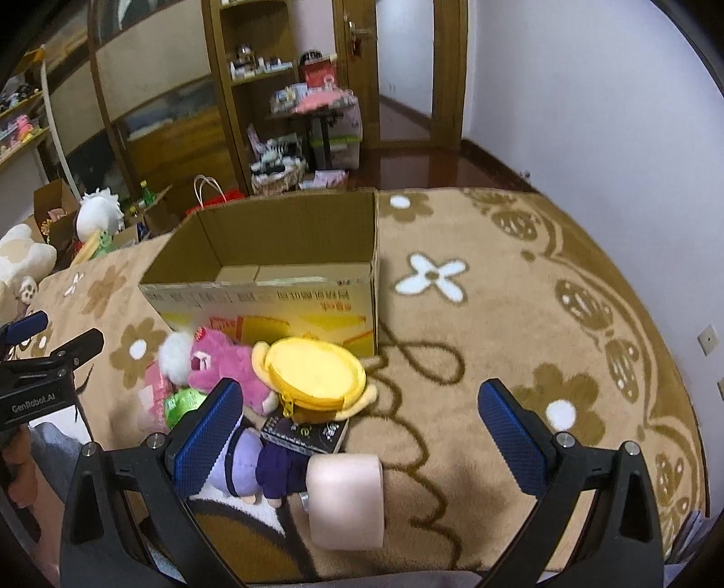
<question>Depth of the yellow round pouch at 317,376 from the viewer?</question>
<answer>roughly 216 mm</answer>
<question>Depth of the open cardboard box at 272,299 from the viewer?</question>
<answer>roughly 215 mm</answer>
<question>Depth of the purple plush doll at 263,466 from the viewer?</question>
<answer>roughly 187 mm</answer>
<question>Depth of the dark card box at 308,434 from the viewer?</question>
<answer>roughly 204 mm</answer>
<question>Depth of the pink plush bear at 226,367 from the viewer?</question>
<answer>roughly 221 mm</answer>
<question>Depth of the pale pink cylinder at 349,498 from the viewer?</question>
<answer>roughly 150 mm</answer>
